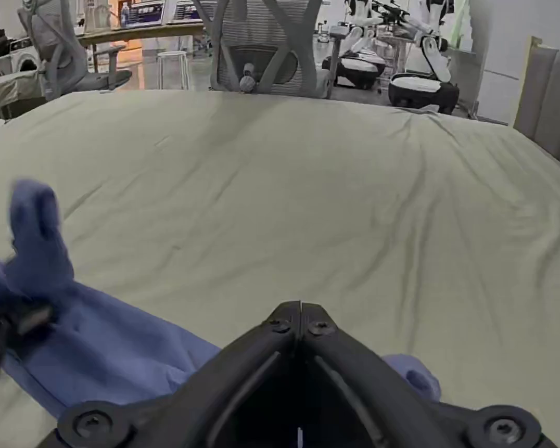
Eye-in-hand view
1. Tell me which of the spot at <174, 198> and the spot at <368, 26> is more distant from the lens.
the spot at <368, 26>
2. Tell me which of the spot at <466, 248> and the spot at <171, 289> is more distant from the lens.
the spot at <466, 248>
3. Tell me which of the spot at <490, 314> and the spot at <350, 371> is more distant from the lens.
the spot at <490, 314>
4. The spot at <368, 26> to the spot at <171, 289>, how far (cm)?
roughly 373.4 cm
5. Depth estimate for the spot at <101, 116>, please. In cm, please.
roughly 78.2 cm
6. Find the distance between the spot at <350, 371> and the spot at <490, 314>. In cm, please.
roughly 30.7 cm
